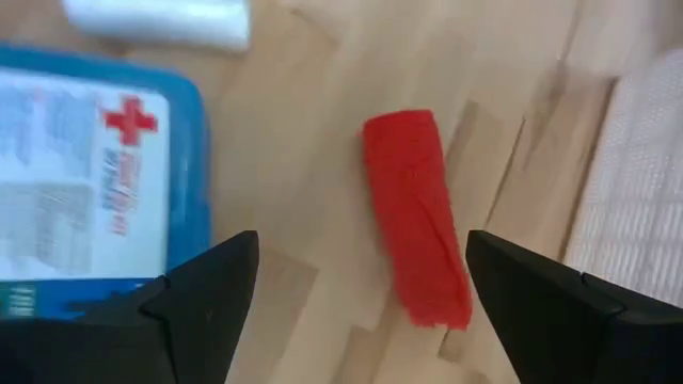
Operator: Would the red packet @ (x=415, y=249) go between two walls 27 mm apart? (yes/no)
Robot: no
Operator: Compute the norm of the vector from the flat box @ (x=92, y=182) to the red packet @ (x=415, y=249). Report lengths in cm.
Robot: 14.6 cm
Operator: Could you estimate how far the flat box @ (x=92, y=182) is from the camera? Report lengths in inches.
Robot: 4.8 in
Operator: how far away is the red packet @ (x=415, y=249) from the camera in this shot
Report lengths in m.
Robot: 0.183 m
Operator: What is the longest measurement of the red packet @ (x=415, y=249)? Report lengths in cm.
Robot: 11.8 cm
